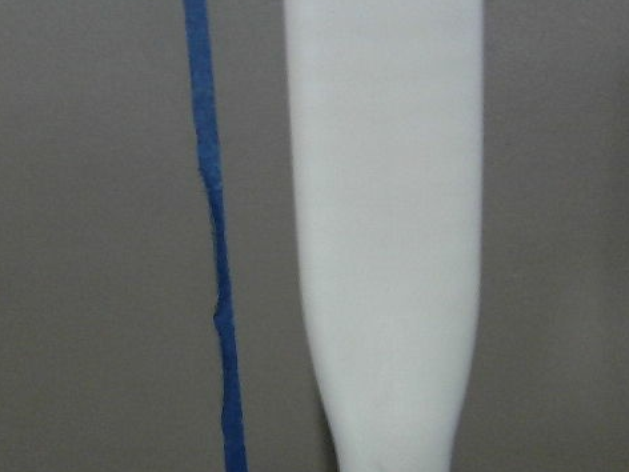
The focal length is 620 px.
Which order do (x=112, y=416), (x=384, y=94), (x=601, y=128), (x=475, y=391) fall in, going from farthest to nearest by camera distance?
(x=112, y=416), (x=475, y=391), (x=601, y=128), (x=384, y=94)

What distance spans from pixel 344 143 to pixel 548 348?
0.177 meters

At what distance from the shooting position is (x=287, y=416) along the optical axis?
0.269 metres

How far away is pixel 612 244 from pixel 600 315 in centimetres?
2.9

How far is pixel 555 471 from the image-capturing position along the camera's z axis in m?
0.258

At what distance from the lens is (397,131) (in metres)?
0.111

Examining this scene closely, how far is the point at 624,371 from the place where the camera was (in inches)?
9.80

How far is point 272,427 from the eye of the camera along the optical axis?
271 millimetres

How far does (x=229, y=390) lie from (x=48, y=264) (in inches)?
3.79

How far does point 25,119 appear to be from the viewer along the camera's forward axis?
265 millimetres

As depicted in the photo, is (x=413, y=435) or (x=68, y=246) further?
(x=68, y=246)

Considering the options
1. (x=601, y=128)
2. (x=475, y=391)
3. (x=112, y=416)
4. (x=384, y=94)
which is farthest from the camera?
(x=112, y=416)

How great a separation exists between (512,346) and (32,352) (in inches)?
8.26

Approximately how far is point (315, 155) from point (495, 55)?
149mm

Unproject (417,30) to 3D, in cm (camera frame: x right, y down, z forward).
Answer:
(1.9, -3.7, 11.0)

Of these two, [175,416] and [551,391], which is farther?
[175,416]

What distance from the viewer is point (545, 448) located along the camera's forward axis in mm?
257

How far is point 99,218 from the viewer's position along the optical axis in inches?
10.55

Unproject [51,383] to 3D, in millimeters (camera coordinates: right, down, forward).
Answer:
(-118, 66, 282)

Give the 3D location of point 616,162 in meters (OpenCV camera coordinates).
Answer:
(0.119, -0.029, 0.238)

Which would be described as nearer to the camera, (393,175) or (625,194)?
(393,175)

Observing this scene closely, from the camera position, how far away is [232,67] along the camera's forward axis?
25.1 centimetres

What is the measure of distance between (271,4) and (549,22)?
0.109 m
